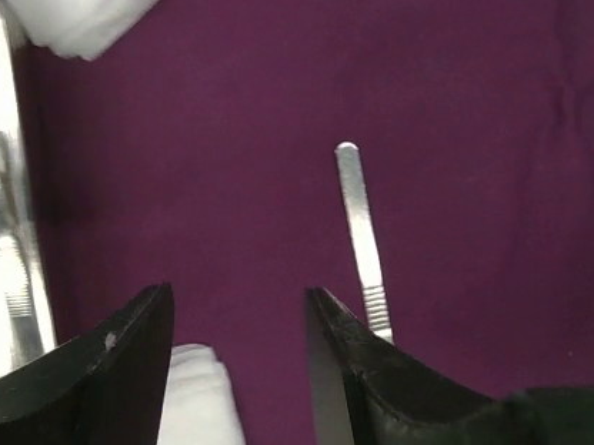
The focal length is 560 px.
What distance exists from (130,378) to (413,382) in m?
0.056

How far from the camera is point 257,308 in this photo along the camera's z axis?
0.248 m

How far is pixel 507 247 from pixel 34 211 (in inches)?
7.78

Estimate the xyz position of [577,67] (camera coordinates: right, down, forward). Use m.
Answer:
(0.116, -0.064, 0.240)

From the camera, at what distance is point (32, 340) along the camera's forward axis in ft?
0.778

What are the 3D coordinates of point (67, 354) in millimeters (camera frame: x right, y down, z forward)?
(-40, 23, 93)

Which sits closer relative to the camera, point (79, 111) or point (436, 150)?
point (79, 111)

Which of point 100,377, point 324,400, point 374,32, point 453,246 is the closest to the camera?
point 100,377

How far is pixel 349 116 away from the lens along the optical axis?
233 millimetres

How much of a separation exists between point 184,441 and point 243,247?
0.092 metres

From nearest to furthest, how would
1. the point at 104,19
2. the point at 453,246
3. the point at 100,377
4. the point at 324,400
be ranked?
the point at 100,377 → the point at 324,400 → the point at 104,19 → the point at 453,246

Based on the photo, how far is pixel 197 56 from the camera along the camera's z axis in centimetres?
22.0

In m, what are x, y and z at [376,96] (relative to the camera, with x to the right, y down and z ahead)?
(0.032, -0.052, 0.233)

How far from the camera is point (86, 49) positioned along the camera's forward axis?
8.15 inches

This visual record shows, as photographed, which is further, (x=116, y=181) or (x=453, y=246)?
(x=453, y=246)

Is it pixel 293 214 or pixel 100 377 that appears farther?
pixel 293 214

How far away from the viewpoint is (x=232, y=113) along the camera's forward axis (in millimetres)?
227

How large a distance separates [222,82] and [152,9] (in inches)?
1.50

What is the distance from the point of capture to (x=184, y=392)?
24.3 centimetres

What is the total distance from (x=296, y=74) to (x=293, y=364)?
5.06 inches

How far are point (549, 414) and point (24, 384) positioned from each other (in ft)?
0.239

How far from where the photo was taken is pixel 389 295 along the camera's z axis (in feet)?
0.836

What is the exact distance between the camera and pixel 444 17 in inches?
8.98
